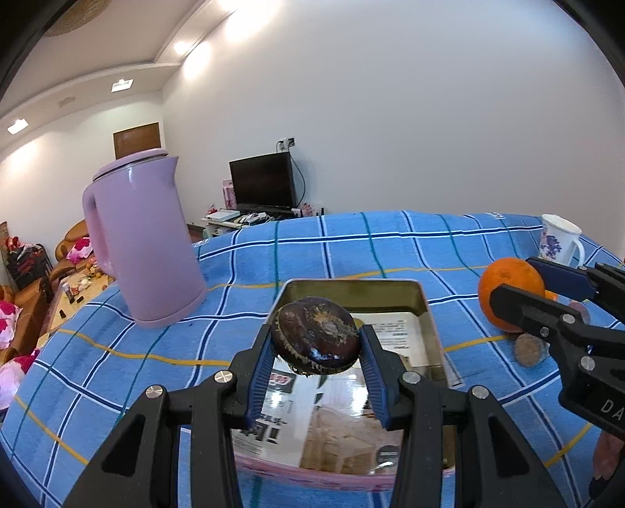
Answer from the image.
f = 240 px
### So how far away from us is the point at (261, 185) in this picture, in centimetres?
~191.6 cm.

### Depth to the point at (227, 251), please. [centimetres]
~39.7 cm.

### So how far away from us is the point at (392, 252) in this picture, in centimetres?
~37.5 cm.

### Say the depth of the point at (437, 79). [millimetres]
~902 mm.

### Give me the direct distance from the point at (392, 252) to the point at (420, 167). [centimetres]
~114.6 cm.

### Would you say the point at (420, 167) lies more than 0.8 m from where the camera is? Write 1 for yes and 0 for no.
1

